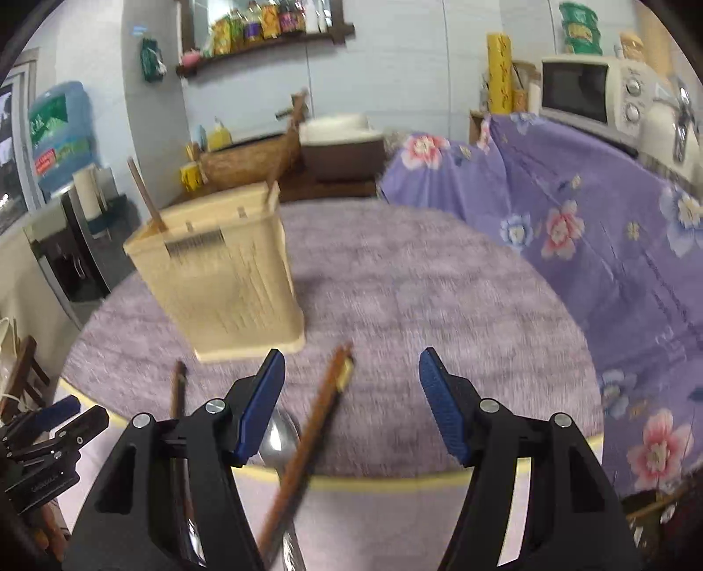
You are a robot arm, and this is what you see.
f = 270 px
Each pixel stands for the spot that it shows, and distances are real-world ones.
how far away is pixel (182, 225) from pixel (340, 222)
311 mm

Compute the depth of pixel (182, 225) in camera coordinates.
237 mm

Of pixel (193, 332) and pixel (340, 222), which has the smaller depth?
pixel (193, 332)

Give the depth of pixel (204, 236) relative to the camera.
181 mm

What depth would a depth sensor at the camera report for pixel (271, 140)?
696 mm

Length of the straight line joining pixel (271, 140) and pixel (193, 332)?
659 mm

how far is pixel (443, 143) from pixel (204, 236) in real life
697 mm

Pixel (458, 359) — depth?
247 mm

